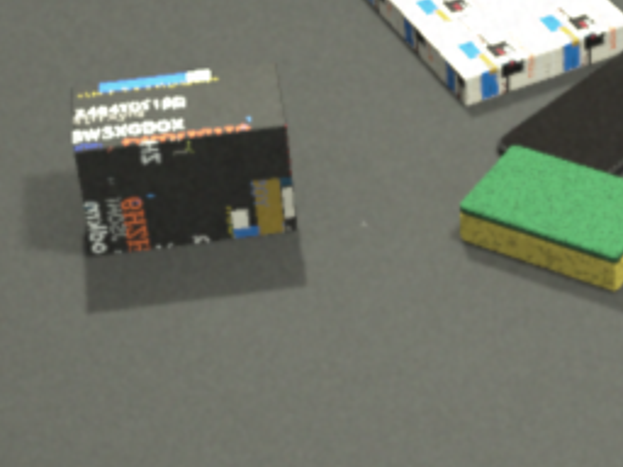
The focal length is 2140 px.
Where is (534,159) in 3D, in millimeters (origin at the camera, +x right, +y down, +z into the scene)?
(126, -42, 1209)

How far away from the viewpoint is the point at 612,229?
3.792 feet

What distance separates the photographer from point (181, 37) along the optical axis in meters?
1.379

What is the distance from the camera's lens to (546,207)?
1.175 meters

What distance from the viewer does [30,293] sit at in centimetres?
119.2

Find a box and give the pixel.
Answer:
(183, 159)

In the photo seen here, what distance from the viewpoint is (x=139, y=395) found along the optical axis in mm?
1121

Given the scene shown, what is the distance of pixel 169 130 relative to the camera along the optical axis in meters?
1.174

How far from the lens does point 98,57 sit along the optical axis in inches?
53.88

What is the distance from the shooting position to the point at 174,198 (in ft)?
3.913
